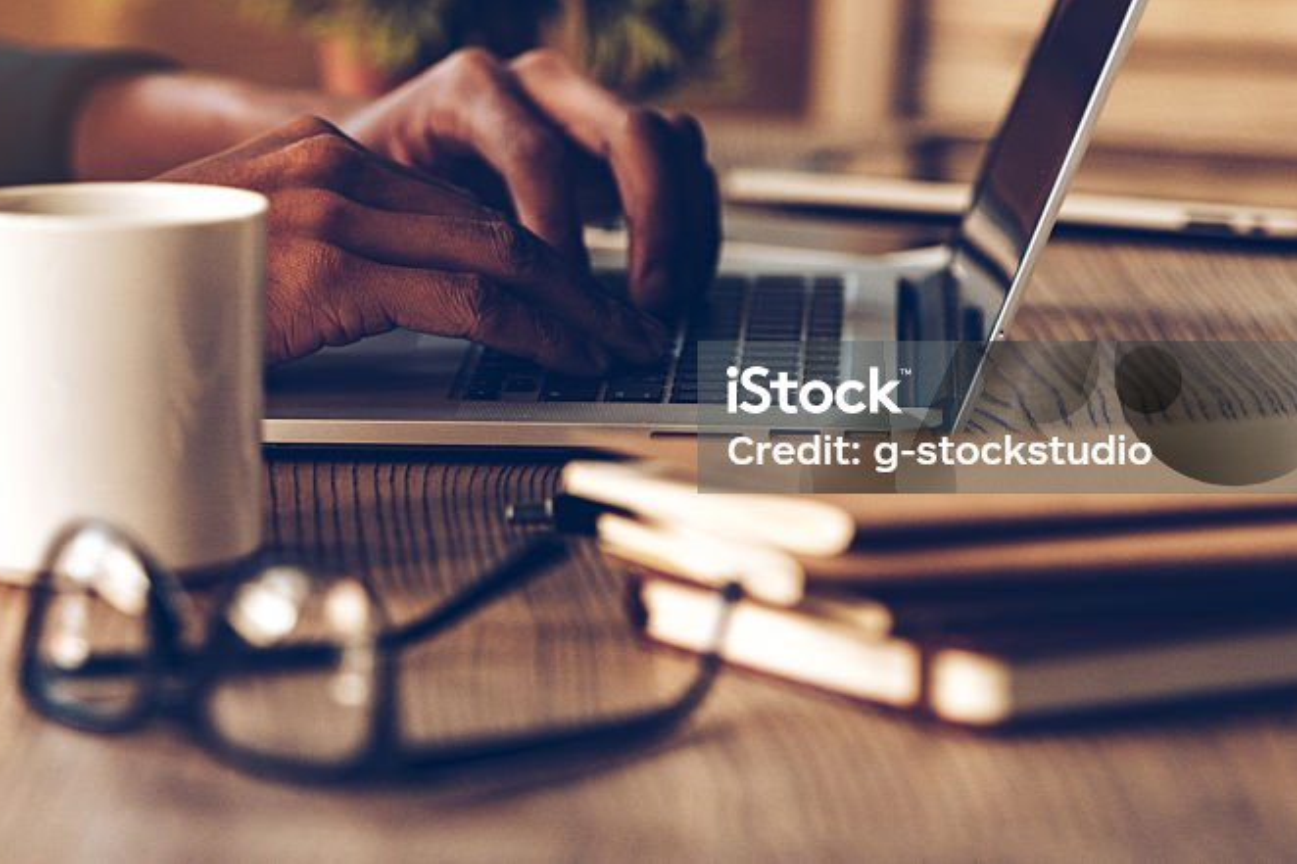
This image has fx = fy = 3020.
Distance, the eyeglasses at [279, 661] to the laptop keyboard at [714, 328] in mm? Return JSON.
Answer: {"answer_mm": 289}
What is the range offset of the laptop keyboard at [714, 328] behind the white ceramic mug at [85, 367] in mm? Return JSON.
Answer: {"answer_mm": 232}
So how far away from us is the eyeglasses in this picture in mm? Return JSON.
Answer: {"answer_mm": 697}
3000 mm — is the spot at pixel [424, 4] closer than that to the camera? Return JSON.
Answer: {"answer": true}
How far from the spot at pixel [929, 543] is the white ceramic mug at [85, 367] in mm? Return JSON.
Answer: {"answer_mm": 204}
